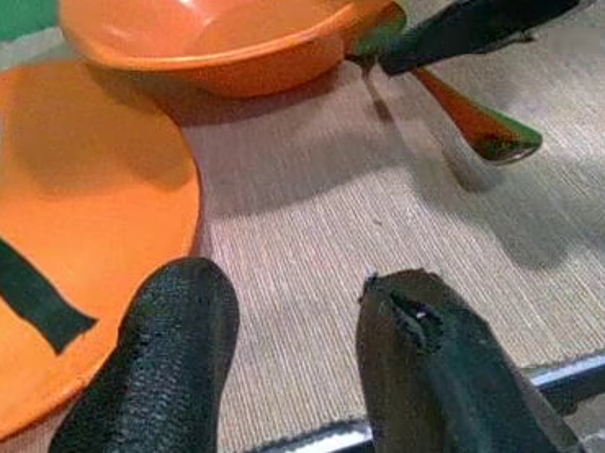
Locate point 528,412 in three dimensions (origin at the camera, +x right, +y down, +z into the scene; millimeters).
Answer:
(21, 18, 66)

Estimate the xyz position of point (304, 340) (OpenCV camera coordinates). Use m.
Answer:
(0.000, 0.037, 0.217)

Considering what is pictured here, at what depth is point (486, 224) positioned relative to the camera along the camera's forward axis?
0.788 feet

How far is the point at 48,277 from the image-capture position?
0.249 m

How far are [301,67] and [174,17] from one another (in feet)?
0.367

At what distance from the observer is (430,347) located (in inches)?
2.95

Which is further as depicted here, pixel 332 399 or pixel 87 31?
pixel 87 31

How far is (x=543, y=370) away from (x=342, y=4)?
0.215 metres

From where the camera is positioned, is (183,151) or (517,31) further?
(183,151)

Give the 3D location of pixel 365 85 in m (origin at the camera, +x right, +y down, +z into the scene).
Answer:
(0.028, -0.063, 0.306)

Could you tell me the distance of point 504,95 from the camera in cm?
28.8

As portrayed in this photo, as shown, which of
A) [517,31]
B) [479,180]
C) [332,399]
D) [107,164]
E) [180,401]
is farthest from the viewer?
[107,164]

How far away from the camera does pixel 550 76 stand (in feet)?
0.960

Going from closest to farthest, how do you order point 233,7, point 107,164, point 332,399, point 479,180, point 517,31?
point 332,399
point 517,31
point 479,180
point 107,164
point 233,7

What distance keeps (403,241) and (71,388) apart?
0.123m

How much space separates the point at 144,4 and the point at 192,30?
0.028m

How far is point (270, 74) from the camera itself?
27.5 centimetres

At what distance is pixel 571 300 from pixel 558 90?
108mm

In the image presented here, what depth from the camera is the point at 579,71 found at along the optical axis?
0.292 meters

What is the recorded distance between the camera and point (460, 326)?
0.253 feet

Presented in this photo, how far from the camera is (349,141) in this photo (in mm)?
283

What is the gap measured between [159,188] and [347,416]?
0.122 metres

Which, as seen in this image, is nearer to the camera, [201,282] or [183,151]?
[201,282]
